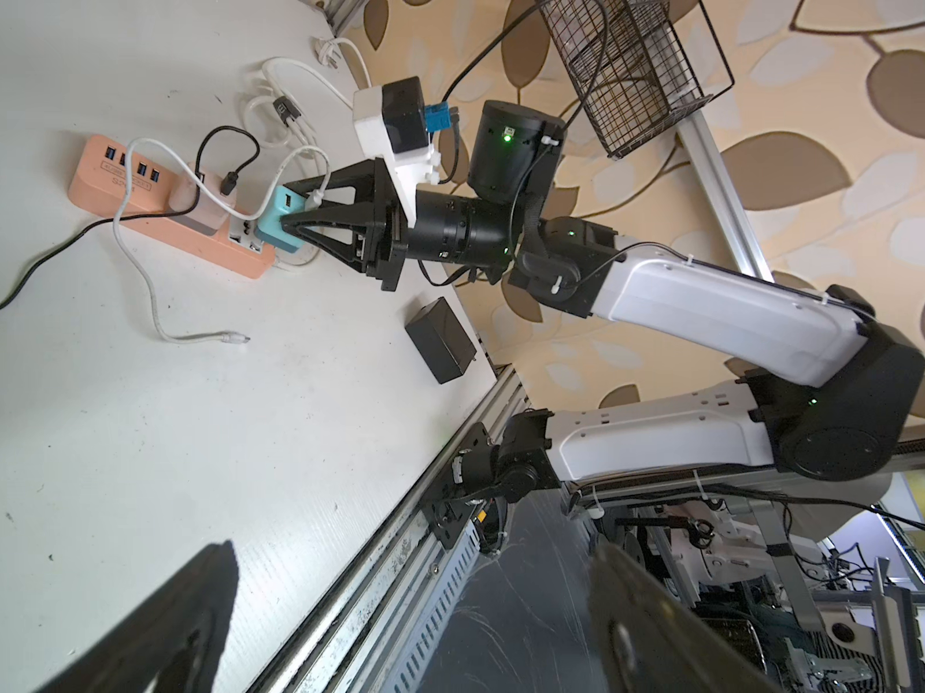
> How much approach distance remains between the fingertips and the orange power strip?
0.251 meters
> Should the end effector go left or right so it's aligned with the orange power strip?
Left
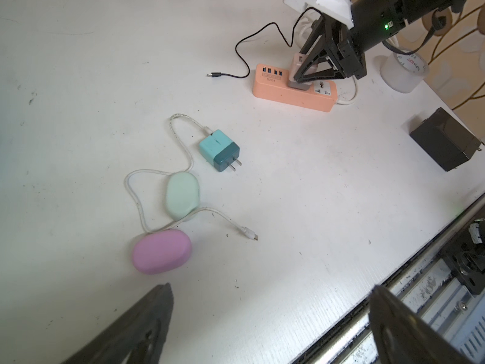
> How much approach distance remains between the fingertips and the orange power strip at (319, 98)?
0.335 meters
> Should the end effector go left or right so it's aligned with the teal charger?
Left
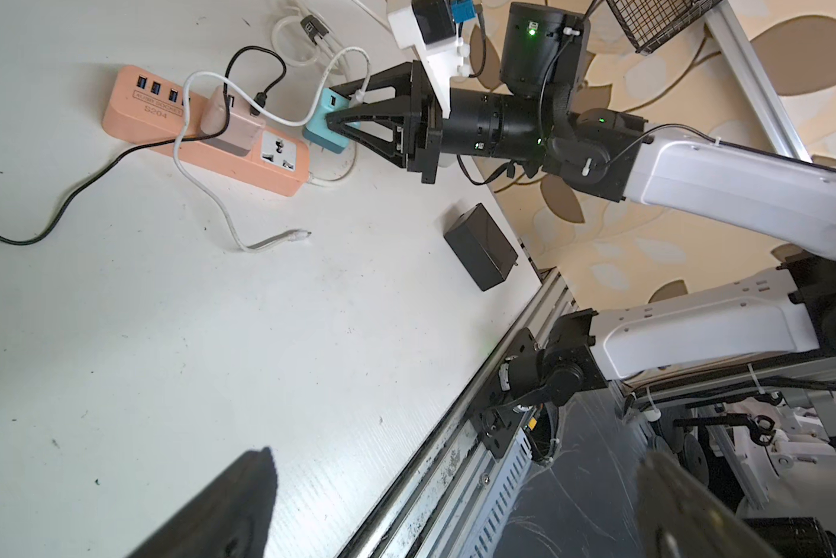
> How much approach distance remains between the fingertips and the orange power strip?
0.260 meters
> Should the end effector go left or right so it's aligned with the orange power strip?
Left
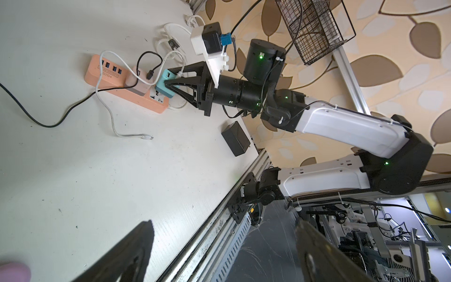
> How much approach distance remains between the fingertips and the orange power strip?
0.275 meters
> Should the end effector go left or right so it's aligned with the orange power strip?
Left
